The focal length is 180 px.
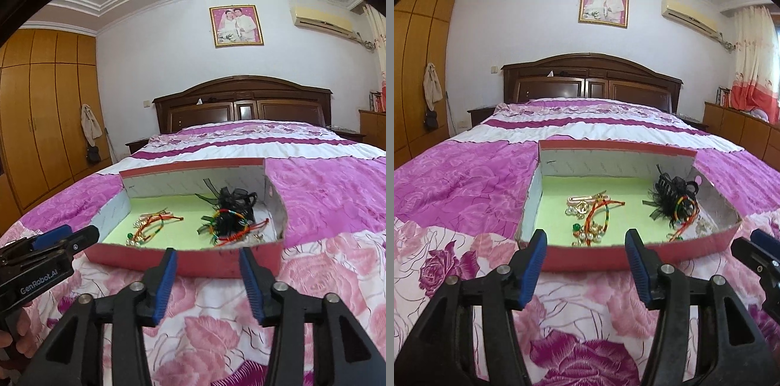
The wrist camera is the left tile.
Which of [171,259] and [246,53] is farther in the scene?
[246,53]

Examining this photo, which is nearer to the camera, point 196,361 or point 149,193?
point 196,361

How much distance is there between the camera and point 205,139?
1.225 meters

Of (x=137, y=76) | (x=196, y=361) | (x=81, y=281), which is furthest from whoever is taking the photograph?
(x=137, y=76)

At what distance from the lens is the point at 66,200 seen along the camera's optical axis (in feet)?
1.661

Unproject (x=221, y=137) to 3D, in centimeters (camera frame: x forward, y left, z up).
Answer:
(116.0, -18.1, 36.6)

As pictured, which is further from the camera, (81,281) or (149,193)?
(149,193)

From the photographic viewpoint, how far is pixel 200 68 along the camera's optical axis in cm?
171.7

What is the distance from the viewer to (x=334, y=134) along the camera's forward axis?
3.591 feet

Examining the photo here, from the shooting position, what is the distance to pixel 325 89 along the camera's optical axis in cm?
138.8

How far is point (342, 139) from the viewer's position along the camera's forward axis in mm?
845

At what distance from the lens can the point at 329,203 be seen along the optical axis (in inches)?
9.72

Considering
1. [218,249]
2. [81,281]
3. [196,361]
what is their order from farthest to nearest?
[81,281]
[218,249]
[196,361]

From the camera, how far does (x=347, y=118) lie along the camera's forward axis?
1.450 m

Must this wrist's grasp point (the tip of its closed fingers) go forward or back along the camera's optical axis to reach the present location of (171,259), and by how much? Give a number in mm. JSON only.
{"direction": "back", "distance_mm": 25}

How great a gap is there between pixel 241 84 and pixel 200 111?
553 millimetres

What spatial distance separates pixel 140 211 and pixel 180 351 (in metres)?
0.274

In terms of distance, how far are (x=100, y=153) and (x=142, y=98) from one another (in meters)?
0.908

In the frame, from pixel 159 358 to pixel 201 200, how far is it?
0.255 meters

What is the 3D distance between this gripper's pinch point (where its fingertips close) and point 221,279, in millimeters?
72

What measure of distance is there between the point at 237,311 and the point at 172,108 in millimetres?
2129

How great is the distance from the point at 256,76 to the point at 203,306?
6.864 feet

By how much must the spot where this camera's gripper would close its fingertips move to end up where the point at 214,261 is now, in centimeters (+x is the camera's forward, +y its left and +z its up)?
(4.0, -0.9, -1.9)

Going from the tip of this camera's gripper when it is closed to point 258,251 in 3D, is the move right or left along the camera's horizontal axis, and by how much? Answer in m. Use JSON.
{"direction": "right", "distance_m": 0.049}

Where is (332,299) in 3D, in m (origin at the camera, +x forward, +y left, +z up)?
(0.052, -0.060, -0.045)

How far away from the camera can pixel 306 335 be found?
3.60 inches

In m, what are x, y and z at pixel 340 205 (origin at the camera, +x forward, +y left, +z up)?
(0.239, -0.251, -0.015)
